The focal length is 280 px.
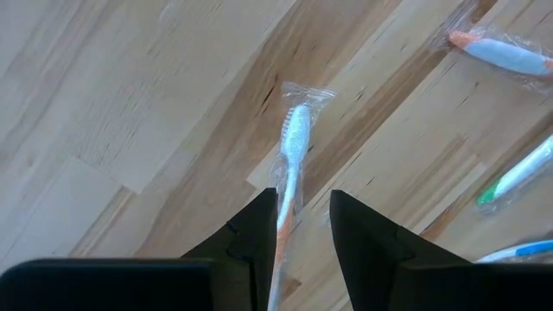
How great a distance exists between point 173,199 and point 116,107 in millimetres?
61

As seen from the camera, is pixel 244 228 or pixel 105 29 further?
pixel 105 29

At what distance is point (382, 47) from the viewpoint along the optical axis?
6.31 inches

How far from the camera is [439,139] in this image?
18.5 centimetres

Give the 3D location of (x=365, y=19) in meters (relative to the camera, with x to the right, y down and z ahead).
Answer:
(0.048, -0.077, 0.154)

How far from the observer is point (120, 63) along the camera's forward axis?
143 millimetres

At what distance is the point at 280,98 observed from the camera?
0.530ft

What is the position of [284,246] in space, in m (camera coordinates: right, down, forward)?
(0.005, 0.062, 0.195)

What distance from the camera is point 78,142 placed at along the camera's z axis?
0.152 m

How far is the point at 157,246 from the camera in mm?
181

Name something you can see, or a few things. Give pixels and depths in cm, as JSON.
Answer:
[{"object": "wrapped orange-and-white toothbrush", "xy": [292, 160], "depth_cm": 17.2}]

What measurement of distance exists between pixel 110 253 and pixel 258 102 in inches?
5.30

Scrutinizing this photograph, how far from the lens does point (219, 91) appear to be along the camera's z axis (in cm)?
15.5

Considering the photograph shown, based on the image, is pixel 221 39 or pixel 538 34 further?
pixel 538 34

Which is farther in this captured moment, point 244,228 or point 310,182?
point 310,182

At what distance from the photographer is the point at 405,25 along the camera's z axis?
0.158m

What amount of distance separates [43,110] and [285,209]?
0.145 m

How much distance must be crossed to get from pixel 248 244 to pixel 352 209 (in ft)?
0.120
